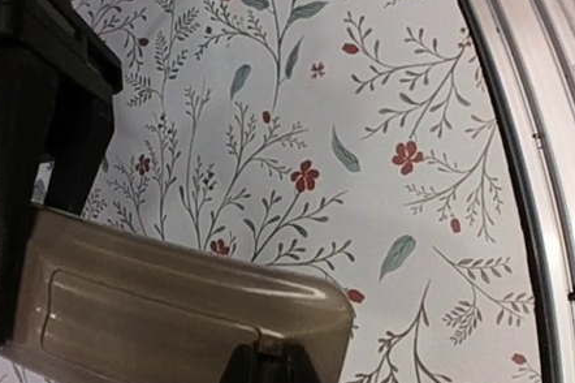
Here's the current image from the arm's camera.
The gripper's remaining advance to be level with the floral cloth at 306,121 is 20 cm.
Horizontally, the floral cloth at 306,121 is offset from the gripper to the right.
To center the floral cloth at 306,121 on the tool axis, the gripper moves 2 cm right and 2 cm down.
